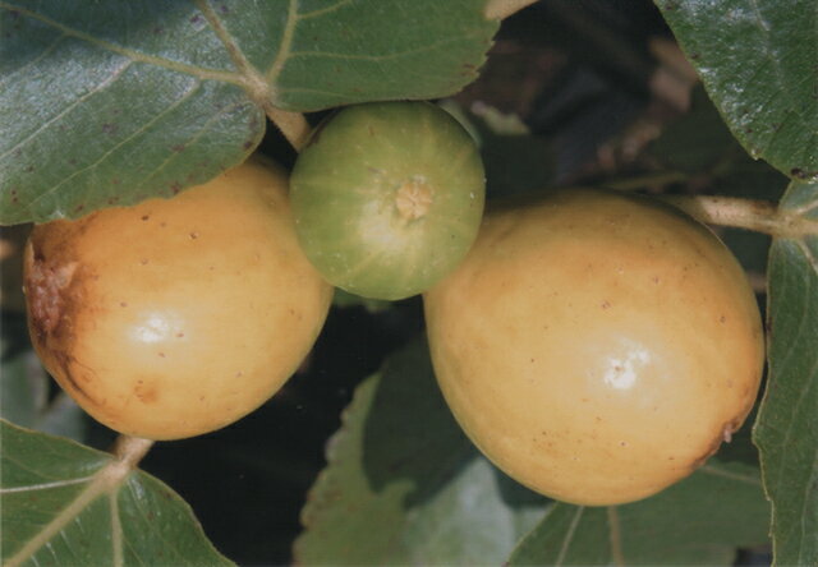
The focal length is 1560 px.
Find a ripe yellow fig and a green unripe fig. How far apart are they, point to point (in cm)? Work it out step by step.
Ripe yellow fig: pixel (596, 345), depth ≈ 15.5 cm
Green unripe fig: pixel (387, 197), depth ≈ 15.0 cm
Difference in the image plane ≈ 2.5 cm
Depth difference = 15.5 - 15.0 = 0.5 cm
Straight-line distance = √(difference in the image plane² + depth difference²) = √(2.5² + 0.5²) = 2.5 cm
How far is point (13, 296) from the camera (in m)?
0.223
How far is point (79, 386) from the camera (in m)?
0.159
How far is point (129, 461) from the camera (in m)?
0.175
